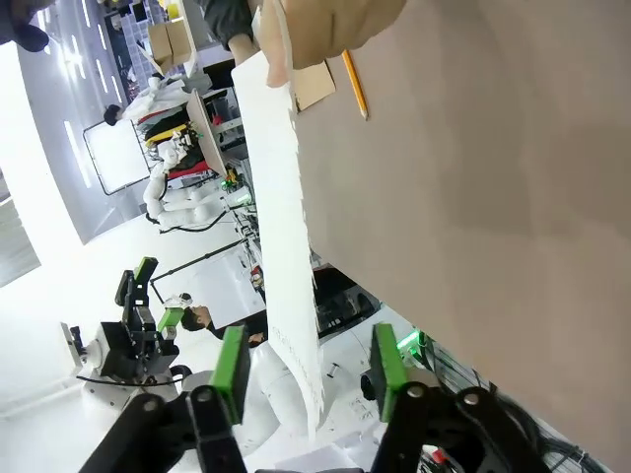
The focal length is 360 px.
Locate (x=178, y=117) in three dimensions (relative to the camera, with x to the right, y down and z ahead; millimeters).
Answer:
(-1312, -1229, 3128)

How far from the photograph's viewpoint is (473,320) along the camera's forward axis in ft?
1.200

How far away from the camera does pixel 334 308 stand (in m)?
3.781

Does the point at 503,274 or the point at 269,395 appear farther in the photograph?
the point at 269,395

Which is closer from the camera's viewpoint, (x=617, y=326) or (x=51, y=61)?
(x=617, y=326)

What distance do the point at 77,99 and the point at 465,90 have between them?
4969 millimetres

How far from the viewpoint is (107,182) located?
3.736m

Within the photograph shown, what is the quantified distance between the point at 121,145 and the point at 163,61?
101.57 inches

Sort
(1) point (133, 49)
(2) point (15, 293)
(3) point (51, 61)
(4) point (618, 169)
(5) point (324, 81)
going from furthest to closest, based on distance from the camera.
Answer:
(1) point (133, 49), (3) point (51, 61), (2) point (15, 293), (5) point (324, 81), (4) point (618, 169)

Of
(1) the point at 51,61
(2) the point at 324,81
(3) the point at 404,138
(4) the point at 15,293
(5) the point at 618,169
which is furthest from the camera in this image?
(1) the point at 51,61

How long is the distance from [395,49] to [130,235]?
3684 millimetres

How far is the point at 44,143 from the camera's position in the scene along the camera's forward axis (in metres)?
3.071

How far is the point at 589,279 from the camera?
204 millimetres

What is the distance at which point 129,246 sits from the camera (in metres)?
3.371

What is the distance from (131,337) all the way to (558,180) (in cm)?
50.8

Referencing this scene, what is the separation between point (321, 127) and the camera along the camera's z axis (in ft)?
1.713

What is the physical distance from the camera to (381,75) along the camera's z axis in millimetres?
334

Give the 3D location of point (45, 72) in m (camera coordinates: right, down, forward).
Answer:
(-3.293, -2.115, 3.094)

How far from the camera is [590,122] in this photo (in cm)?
16.0

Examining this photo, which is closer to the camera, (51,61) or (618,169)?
(618,169)

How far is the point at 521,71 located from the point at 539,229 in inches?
4.63

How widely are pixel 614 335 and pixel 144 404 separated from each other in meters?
0.290

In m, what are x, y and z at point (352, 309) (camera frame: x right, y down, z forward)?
(0.399, 0.694, 3.800)
